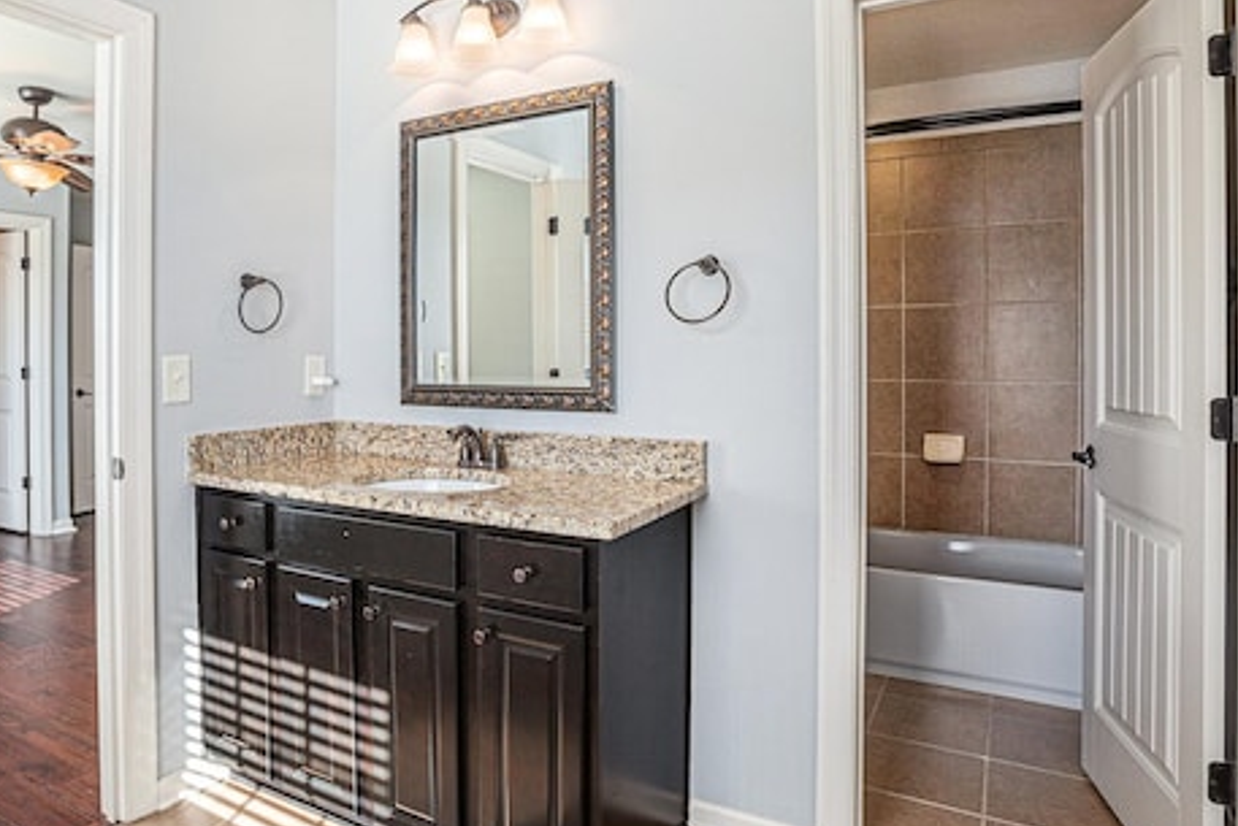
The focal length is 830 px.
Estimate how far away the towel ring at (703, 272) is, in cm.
204.0
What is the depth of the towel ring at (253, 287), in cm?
244.1
